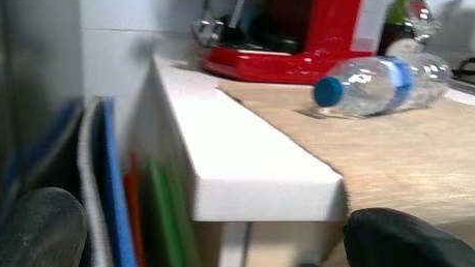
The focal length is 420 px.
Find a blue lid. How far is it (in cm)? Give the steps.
Location: (328, 90)
Edges: (314, 92), (343, 92)
Apparent span = 343 − 314 = 29 px
Physical span ≈ 2.7 cm
Depth = focal length × physical span / apparent span = 420 × 2.7 / 29 = 39.1 cm
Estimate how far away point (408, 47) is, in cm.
70.1
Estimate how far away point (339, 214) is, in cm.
28.9
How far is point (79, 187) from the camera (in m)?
0.440
